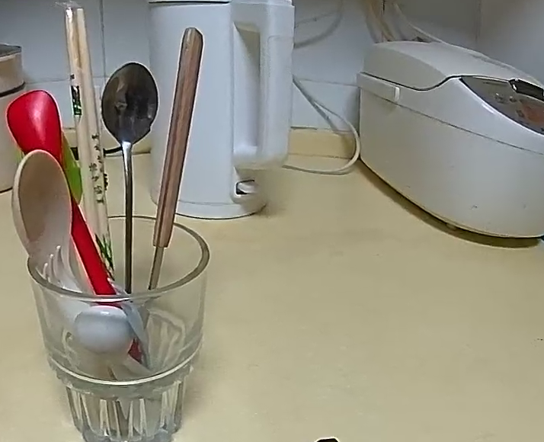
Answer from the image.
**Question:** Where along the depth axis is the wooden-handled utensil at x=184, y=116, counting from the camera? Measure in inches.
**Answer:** about 9.0 in

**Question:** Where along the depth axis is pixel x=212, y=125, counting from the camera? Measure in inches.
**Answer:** about 18.7 in

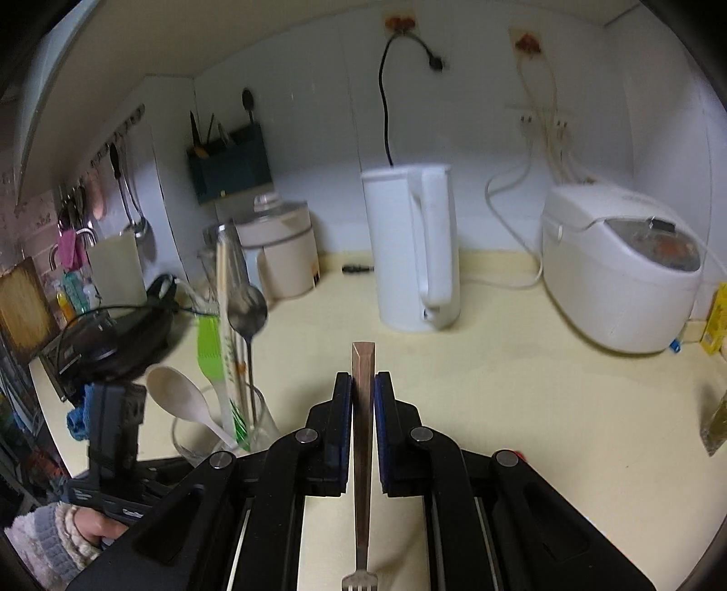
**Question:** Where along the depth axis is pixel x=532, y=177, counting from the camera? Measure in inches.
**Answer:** about 18.0 in

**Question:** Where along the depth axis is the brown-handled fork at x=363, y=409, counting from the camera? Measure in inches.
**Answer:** about 4.4 in

